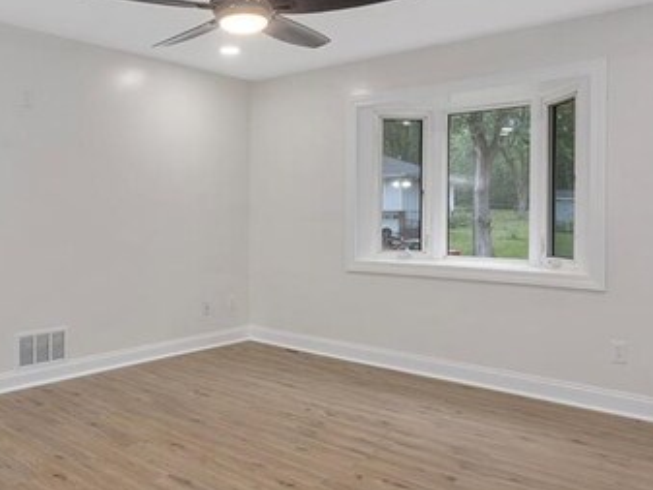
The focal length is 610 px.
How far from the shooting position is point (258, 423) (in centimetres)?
363

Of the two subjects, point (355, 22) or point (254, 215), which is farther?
point (254, 215)

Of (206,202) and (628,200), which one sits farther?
(206,202)

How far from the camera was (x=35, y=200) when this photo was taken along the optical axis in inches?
158

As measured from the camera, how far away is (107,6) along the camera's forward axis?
348 cm

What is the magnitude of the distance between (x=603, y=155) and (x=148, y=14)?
3.02 meters

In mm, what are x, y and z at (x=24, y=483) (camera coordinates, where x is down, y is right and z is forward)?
(1085, -1370, 2643)

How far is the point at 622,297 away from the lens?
4.18 meters

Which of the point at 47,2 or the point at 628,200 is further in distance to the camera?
the point at 628,200

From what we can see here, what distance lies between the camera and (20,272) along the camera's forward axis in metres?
3.95

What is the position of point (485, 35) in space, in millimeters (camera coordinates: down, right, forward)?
(-1516, 1112, 4572)

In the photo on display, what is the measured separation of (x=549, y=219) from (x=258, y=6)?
10.2 ft

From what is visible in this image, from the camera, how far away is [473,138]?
5195 millimetres

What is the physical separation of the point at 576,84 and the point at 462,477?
8.99 ft

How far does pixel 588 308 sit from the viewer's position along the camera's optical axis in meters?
4.30

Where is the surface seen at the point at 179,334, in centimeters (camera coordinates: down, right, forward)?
(77, -128, 519)

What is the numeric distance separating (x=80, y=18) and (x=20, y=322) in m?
2.12

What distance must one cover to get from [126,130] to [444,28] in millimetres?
2469

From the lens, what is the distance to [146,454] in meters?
3.07

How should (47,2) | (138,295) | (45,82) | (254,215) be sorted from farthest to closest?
(254,215)
(138,295)
(45,82)
(47,2)

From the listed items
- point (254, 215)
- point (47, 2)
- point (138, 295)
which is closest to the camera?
point (47, 2)

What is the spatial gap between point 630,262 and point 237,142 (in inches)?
128

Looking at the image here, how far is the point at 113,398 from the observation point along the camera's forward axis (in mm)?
3910
